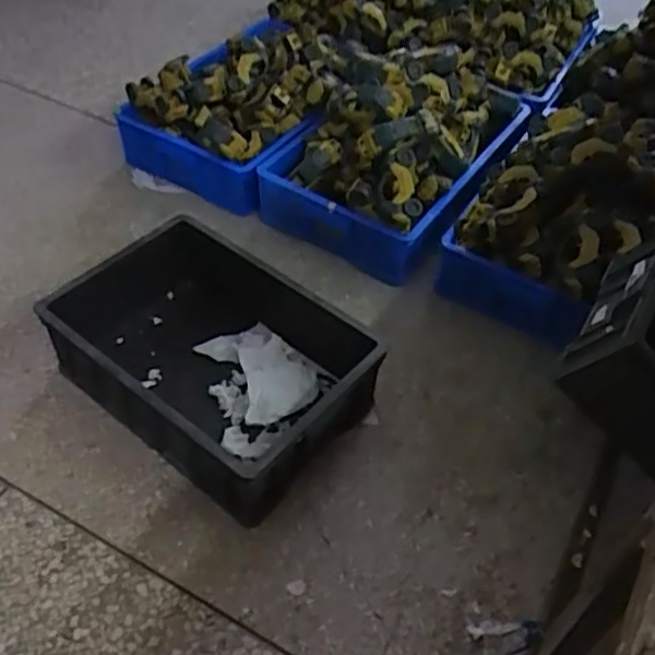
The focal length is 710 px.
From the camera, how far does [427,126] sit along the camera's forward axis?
1.58 meters

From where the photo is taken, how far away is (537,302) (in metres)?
1.43

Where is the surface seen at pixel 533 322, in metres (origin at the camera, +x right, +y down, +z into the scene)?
(0.415, -0.010, 1.437)

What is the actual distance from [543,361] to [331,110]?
75.3 cm

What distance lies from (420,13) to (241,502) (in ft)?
5.27

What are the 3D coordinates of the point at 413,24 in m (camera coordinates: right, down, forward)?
(0.255, -0.902, 2.122)

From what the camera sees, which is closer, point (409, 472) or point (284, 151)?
point (409, 472)

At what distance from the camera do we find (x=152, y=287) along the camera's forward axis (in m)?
1.44

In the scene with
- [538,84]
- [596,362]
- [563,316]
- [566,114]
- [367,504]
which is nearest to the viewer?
[596,362]

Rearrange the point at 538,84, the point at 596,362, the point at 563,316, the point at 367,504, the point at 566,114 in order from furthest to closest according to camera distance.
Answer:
the point at 538,84 > the point at 566,114 > the point at 563,316 > the point at 367,504 > the point at 596,362

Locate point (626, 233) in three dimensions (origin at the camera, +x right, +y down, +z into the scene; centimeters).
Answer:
(58.1, -18.4, 138.8)

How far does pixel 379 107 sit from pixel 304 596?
1.07m

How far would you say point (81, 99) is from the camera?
2.44 m

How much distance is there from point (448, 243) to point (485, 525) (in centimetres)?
59.7

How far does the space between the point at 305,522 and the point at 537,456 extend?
1.436 ft

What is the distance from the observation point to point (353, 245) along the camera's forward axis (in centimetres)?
163.4

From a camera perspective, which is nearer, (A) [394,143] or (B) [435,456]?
(B) [435,456]

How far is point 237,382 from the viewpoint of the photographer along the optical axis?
1361mm

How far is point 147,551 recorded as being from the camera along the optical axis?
1.11 meters

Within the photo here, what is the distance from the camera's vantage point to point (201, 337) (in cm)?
143.4

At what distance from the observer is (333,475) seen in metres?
1.23

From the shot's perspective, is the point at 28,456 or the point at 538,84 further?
the point at 538,84

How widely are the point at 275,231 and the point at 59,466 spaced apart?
734 mm
